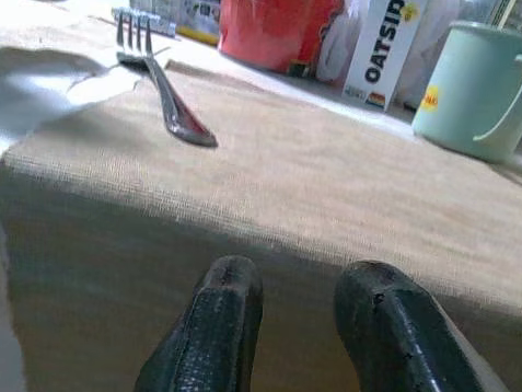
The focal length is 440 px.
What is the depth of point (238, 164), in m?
0.177
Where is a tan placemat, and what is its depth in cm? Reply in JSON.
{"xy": [117, 210], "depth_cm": 13.0}
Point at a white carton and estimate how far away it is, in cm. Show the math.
Location: (395, 15)
Edges: (360, 33), (408, 49)
Apparent size = sqrt((408 - 360)**2 + (49 - 33)**2) = 51 px
Real size ~ 4.6 cm
Depth = focal length * real size / apparent size = 440 * 4.6 / 51 = 39.7 cm
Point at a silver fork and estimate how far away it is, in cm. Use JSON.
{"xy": [181, 120], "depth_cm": 20.2}
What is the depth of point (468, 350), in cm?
6.7
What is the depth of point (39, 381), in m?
0.169
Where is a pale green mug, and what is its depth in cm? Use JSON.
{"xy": [495, 73], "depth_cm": 30.3}
